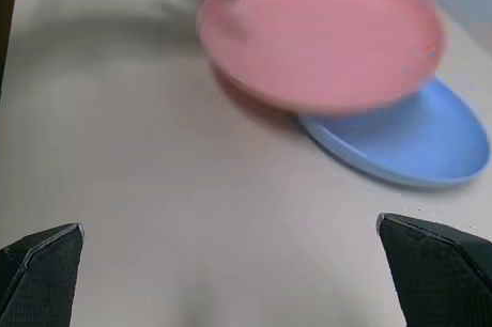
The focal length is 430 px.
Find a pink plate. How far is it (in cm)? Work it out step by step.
Location: (277, 31)
Endpoints: (201, 36), (443, 36)
Size in pixels = 443 - 201 = 242 px
Real size ≈ 18.2 cm
Depth = focal length · real size / size in pixels = 430 · 18.2 / 242 = 32.3 cm
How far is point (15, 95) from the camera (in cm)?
28.5
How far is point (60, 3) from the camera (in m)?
0.364
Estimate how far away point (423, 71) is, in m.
0.300
